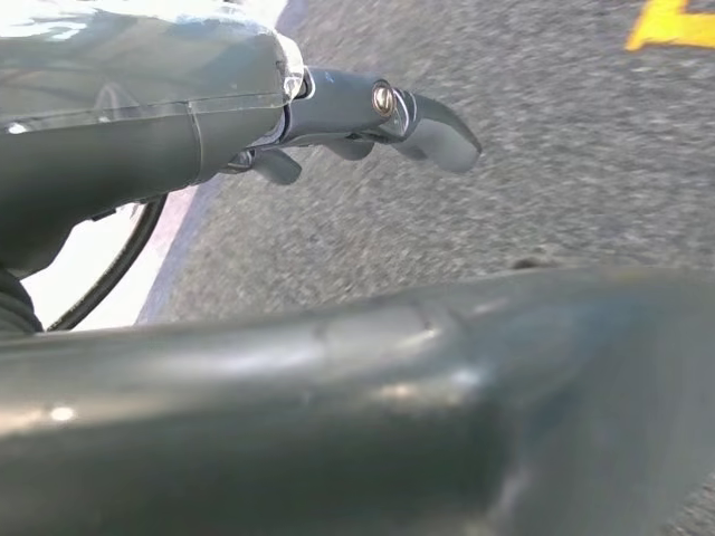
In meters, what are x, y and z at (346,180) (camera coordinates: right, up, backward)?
(-0.018, 0.149, -0.829)

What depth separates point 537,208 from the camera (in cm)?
58.8

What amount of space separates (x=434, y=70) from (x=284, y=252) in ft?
1.370

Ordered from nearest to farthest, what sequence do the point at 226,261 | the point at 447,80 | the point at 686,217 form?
the point at 686,217
the point at 447,80
the point at 226,261

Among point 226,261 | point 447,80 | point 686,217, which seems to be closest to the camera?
point 686,217

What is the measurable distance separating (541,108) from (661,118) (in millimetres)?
138

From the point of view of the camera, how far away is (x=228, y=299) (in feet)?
3.396

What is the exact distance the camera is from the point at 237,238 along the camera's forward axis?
104.3cm

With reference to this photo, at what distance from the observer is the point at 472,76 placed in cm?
68.1

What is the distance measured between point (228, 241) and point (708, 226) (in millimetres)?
865

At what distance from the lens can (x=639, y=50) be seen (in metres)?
0.531

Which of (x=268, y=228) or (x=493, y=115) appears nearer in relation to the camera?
(x=493, y=115)

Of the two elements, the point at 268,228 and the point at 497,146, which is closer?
the point at 497,146

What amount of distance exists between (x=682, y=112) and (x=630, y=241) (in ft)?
0.460

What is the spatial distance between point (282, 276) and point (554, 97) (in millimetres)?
550

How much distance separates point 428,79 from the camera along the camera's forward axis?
2.408 ft

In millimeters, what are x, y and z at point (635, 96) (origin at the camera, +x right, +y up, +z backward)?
(304, 188, -529)

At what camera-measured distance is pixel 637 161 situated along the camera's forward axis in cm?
51.9

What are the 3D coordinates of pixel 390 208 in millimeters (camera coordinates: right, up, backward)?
(51, 92, -754)

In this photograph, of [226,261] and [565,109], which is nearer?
[565,109]

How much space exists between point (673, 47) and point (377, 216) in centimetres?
42.5

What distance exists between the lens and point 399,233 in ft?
2.405

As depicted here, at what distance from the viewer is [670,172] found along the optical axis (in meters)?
0.496
